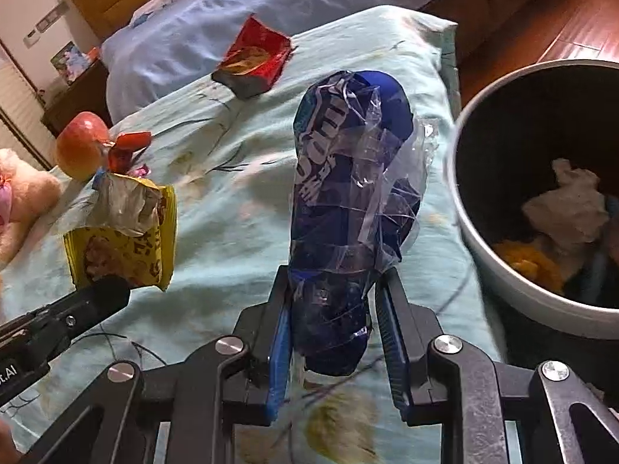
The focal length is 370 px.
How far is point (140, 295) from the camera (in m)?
0.216
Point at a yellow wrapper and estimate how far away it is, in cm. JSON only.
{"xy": [122, 245], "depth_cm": 14.8}
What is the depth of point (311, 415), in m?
0.122
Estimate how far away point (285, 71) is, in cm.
34.2
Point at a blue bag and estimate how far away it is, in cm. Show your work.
Pixel: (356, 203)
Endpoints: (291, 221), (413, 225)
Apparent size = √((413 − 291)² + (225 − 221)²) = 122 px
Real size ≈ 3.8 cm
Depth = focal length × real size ÷ apparent size = 370 × 3.8 ÷ 122 = 11.5 cm
